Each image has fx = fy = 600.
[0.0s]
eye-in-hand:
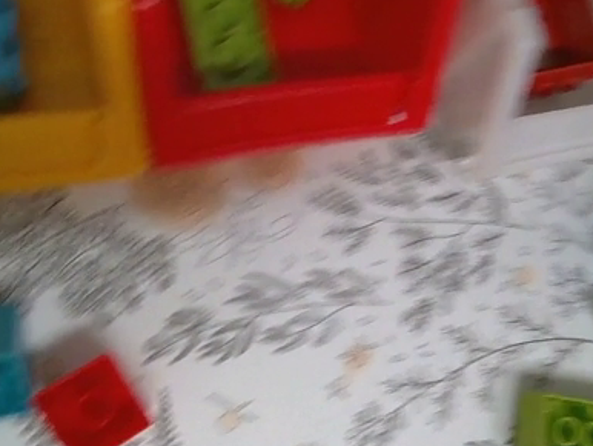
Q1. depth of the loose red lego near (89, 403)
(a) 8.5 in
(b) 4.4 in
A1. a

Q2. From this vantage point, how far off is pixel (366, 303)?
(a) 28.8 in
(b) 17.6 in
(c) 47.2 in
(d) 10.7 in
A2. d

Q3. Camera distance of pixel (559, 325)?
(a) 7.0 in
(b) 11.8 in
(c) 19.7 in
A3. b

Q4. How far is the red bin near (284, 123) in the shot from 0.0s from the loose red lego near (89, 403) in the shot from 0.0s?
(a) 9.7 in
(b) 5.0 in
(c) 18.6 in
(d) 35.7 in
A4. b

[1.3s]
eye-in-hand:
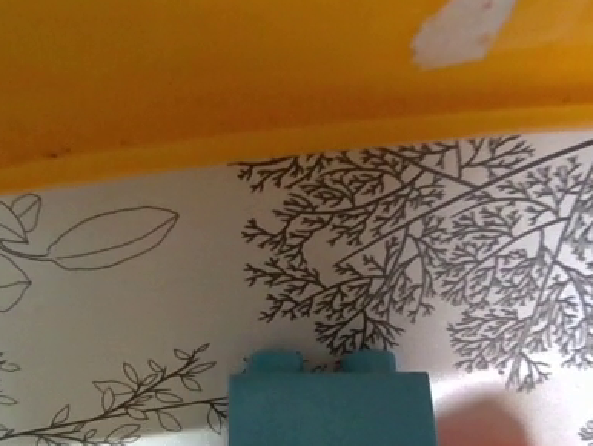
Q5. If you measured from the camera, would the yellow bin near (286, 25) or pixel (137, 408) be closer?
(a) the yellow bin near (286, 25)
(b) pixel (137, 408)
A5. a

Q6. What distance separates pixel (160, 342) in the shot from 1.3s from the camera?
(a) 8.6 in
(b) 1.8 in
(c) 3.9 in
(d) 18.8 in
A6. c

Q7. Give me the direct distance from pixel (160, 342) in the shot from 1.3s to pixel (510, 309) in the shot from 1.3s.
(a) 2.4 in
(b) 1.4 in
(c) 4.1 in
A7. a

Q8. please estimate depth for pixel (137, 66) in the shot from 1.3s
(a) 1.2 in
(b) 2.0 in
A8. b

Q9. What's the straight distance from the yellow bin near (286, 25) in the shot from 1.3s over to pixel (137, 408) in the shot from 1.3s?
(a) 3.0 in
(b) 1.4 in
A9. a

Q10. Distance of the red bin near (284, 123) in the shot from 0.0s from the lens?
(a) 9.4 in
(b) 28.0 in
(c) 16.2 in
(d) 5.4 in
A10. a

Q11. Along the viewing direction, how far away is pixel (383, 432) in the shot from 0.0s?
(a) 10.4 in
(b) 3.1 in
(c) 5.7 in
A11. a

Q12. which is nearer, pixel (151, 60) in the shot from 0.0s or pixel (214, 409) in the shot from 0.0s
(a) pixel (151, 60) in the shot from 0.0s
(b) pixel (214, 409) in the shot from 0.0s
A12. a

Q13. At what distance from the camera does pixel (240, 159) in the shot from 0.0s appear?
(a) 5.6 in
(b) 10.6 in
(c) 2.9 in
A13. b

